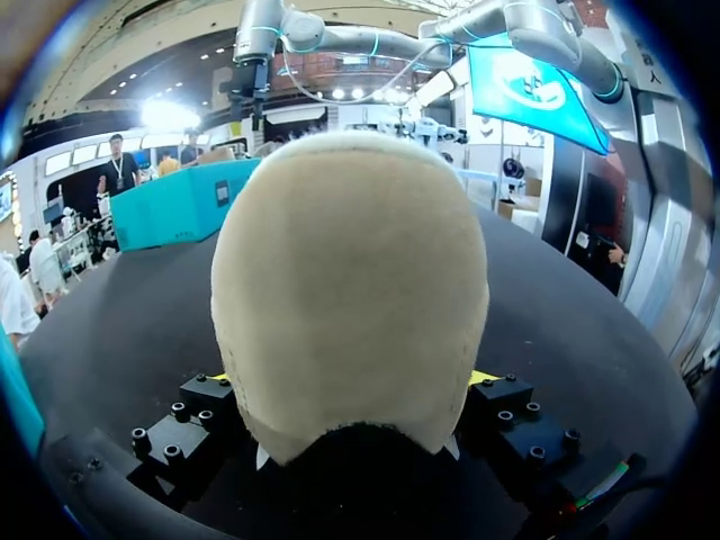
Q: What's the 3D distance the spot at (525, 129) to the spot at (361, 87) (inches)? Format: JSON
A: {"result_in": 151.9}
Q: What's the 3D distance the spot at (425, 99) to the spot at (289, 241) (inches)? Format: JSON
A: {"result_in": 227.6}
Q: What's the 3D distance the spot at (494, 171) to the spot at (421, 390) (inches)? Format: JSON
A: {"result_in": 172.5}
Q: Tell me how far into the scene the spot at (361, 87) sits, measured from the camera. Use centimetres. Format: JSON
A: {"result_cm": 429.1}
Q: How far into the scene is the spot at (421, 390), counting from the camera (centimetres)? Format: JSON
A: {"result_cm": 4.7}
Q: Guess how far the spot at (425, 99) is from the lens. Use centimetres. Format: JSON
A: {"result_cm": 404.2}
